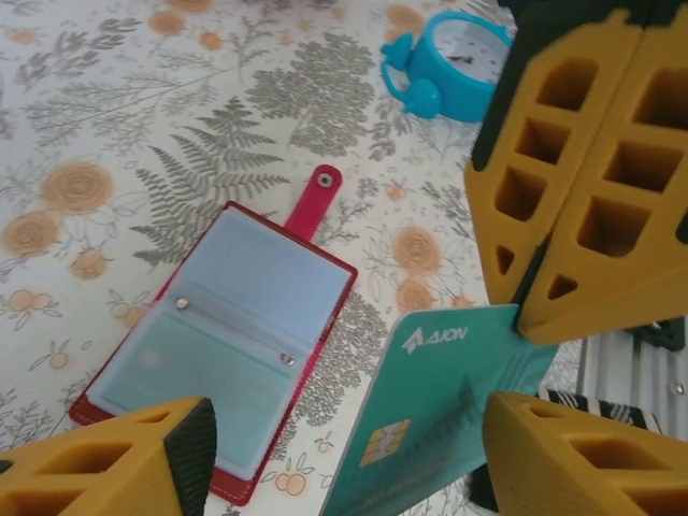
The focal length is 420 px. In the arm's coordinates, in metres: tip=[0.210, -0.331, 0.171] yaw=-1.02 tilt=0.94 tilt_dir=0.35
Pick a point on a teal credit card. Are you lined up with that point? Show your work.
Teal credit card: pixel (416, 438)
Spot straight below the gripper: (348, 415)
Offset right in the image ~ 0.012 m
Offset up in the image ~ -0.005 m
Image right, in the arm's axes = (cos(yaw), sin(yaw)) = (cos(-1.02), sin(-1.02)) = (0.523, -0.852)
Image up, in the arm's axes = (-sin(yaw), cos(yaw)) = (0.852, 0.523)
Move = offset right * image right + offset up * image up = 0.012 * (0.523, -0.852) + (-0.005) * (0.852, 0.523) = (0.002, -0.013) m
Target = tip + move = (0.210, -0.331) + (0.002, -0.013) = (0.212, -0.344) m
Length of the move = sqrt(0.002**2 + (-0.013)**2) = 0.013 m
Lined up (within 0.02 m)? 0.013 < 0.02, so yes
